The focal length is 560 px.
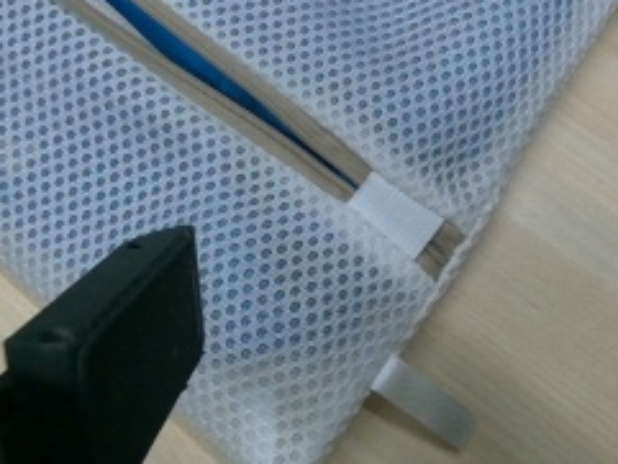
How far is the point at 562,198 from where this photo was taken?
162 millimetres

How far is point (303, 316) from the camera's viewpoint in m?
0.146

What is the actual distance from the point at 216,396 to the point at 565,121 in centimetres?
13.1

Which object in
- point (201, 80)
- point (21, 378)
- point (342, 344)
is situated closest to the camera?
point (21, 378)

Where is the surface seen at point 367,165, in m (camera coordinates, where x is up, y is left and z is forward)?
(0.019, -0.017, 0.157)

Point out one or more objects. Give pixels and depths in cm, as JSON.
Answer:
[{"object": "bag", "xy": [152, 106], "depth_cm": 16.4}]

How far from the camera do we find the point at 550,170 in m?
0.165

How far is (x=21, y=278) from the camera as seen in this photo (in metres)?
0.169

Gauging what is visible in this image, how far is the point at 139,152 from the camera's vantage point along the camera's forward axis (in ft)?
0.538

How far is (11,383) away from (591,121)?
0.545ft

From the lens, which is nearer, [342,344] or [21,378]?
[21,378]

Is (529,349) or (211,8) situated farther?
(211,8)

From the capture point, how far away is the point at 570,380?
149mm

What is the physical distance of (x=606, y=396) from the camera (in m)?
0.147

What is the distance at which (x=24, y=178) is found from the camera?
168mm

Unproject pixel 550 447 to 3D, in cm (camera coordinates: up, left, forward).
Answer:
(-5.9, -6.6, 14.6)

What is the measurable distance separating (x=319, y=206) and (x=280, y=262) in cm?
1.9
